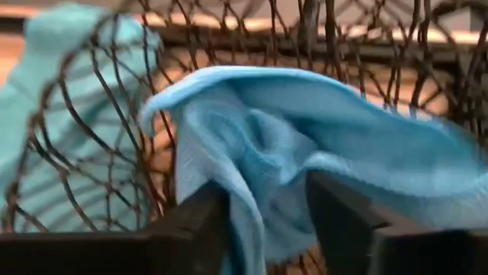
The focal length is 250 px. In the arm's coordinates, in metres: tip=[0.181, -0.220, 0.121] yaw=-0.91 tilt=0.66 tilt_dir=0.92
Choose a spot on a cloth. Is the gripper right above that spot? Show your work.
Cloth: at (275, 122)
Going straight down, the gripper lands at: (271, 181)
Error right in the image ≈ 0.003 m
Error up in the image ≈ 0.024 m
Image right, in the arm's axes = (cos(yaw), sin(yaw)) = (cos(-0.91), sin(-0.91)) = (0.614, -0.790)
Image up, in the arm's axes = (-sin(yaw), cos(yaw)) = (0.790, 0.614)
Move = error right × image right + error up × image up = 0.003 × (0.614, -0.790) + 0.024 × (0.790, 0.614) = (0.021, 0.012) m
New position = tip + move = (0.181, -0.220) + (0.021, 0.012) = (0.202, -0.208) m
Distance to move = √(0.021² + 0.012²) = 0.024 m
Lined up (within 0.02 m)? 0.024 ≥ 0.02, so no
